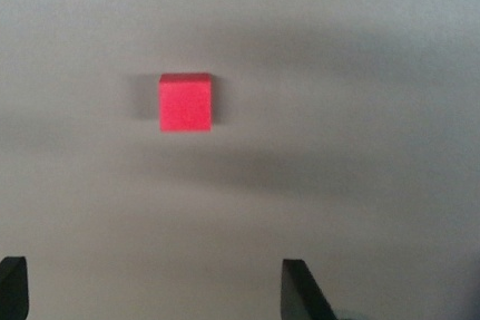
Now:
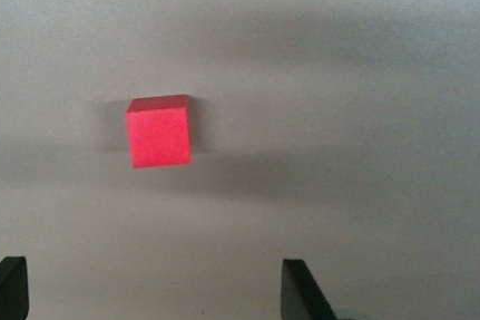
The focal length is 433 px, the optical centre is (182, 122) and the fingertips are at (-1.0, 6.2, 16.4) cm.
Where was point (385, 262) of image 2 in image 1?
[369, 243]
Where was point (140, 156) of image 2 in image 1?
[168, 121]
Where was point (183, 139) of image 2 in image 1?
[206, 110]
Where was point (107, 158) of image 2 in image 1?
[134, 125]
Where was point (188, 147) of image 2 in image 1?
[210, 118]
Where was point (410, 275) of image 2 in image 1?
[389, 254]
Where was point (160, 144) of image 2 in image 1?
[186, 113]
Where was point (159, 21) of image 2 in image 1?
[190, 8]
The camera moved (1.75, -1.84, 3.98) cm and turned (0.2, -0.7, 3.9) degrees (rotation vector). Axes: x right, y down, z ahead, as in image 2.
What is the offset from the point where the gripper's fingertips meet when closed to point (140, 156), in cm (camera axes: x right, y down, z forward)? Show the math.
Match in image 1: (168, 121)
Lens distortion: small
Without the rotation = (168, 121) rotated by (-0.2, 0.7, -3.9) degrees = (173, 123)
Parallax in x = 173 − 140 = 33 px
Pixels from centre = 173 − 182 = -9 px
Depth = (focal length × move right − pixels from centre × move ahead) / parallax = (433 × 1.75 − (-9) × 3.98) / 33 = (757.75 − (-35.82)) / 33 = 793.57 / 33 = 24.0 cm
Right of the camera = (x − centre x) × depth / focal length = (140 − 182) × 24.0 / 433 = -2.3 cm
Down from the camera = (y − centre y) × depth / focal length = (156 − 122) × 24.0 / 433 = 1.9 cm
From the fingertips = (right, down, depth) − fingertips = (-2.3, 1.9, 24.0) − (-1.0, 6.2, 16.4) = (-1.3, -4.3, 7.6) cm
Would the fingertips close on that exact spot? no
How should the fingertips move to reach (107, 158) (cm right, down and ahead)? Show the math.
Match in image 1: (134, 125)
Lens distortion: small
Without the rotation = (134, 125) rotated by (-0.2, 0.7, -3.9) degrees = (140, 130)
Parallax in x = 140 − 107 = 33 px
Pixels from centre = 140 − 182 = -42 px
Depth = (focal length × move right − pixels from centre × move ahead) / parallax = (433 × 1.75 − (-42) × 3.98) / 33 = (757.75 − (-167.16)) / 33 = 924.91 / 33 = 28.0 cm
Right of the camera = (x − centre x) × depth / focal length = (107 − 182) × 28.0 / 433 = -4.8 cm
Down from the camera = (y − centre y) × depth / focal length = (158 − 122) × 28.0 / 433 = 2.3 cm
From the fingertips = (right, down, depth) − fingertips = (-4.8, 2.3, 28.0) − (-1.0, 6.2, 16.4) = (-3.8, -3.9, 11.6) cm
Would the fingertips close on that exact spot? no
